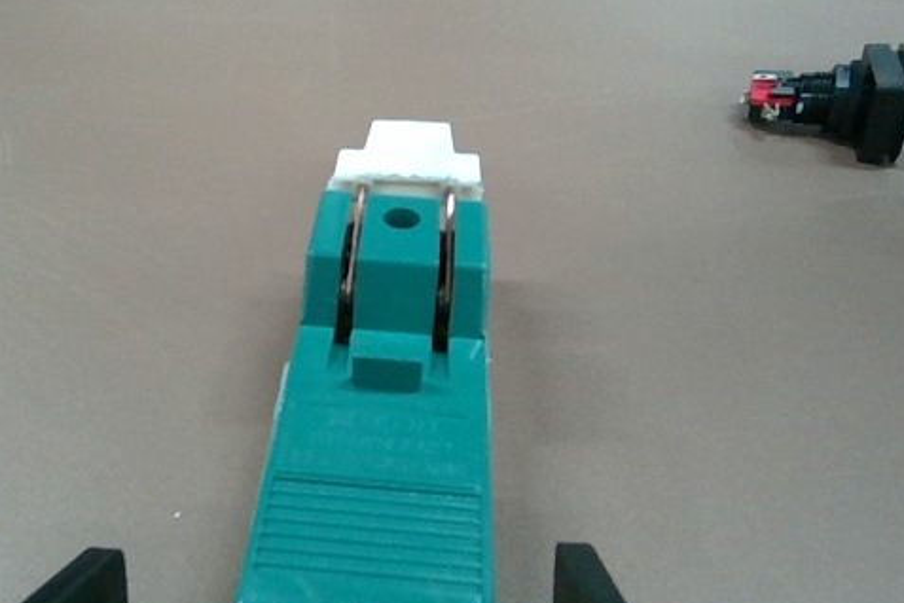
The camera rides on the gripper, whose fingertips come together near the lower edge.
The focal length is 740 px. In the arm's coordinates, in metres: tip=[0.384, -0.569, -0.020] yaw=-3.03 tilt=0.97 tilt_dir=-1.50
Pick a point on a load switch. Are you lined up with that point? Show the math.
Load switch: at (374, 469)
Spot straight below the gripper: (338, 583)
Error right in the image: about 0.007 m
Error up in the image: about 0.000 m
Image right, in the arm's axes = (cos(yaw), sin(yaw)) = (cos(-3.03), sin(-3.03)) = (-0.994, -0.111)
Image up, in the arm's axes = (-sin(yaw), cos(yaw)) = (0.111, -0.994)
Move = error right * image right + error up * image up = 0.007 * (-0.994, -0.111) + 0.000 * (0.111, -0.994) = (-0.007, -0.001) m
New position = tip + move = (0.384, -0.569) + (-0.007, -0.001) = (0.377, -0.570) m
Length of the move = sqrt((-0.007)^2 + (-0.001)^2) = 0.007 m
Lined up (within 0.02 m)? 0.007 < 0.02, so yes
